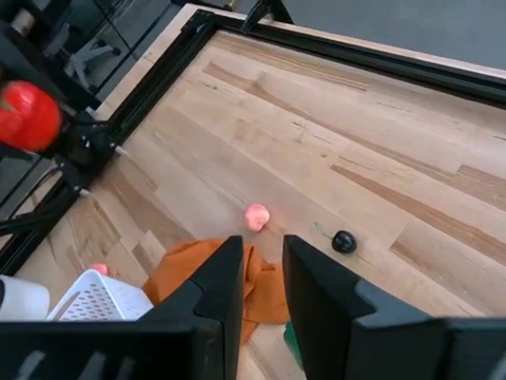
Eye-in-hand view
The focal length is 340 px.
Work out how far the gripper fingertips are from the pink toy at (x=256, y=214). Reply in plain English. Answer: The gap is 30.9 centimetres.
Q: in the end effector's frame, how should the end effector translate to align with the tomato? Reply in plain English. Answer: The offset is 17.9 centimetres left and 1.9 centimetres up.
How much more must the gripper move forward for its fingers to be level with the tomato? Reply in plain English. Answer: 17.9 centimetres forward.
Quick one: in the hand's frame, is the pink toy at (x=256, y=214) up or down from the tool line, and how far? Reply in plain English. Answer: The up/down move of the end effector in its own frame that lines it up with the pink toy at (x=256, y=214) is 11.9 centimetres down.
